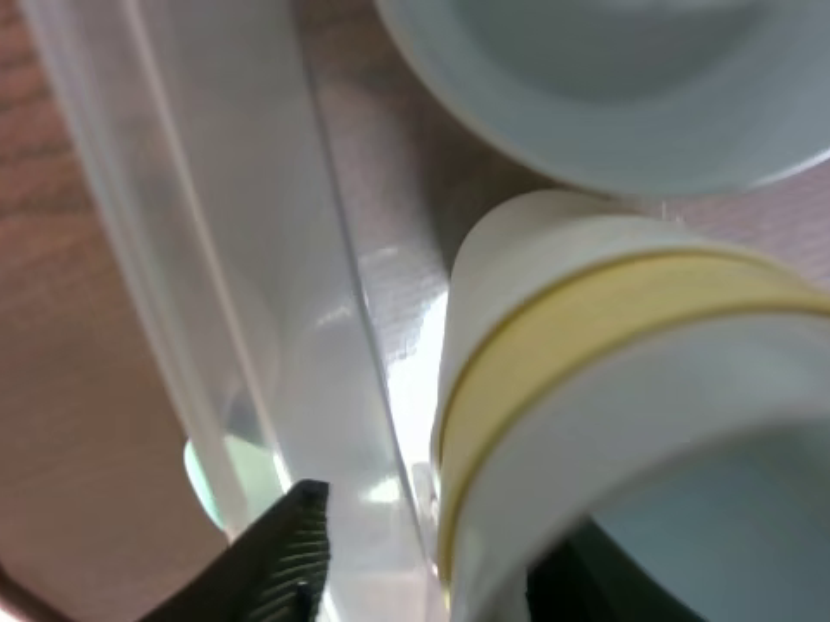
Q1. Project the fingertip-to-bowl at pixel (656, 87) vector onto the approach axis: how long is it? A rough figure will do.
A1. 10cm.

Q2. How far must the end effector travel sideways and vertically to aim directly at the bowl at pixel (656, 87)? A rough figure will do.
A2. Right 7cm / up 6cm.

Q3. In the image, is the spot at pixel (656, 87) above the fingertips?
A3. Yes.

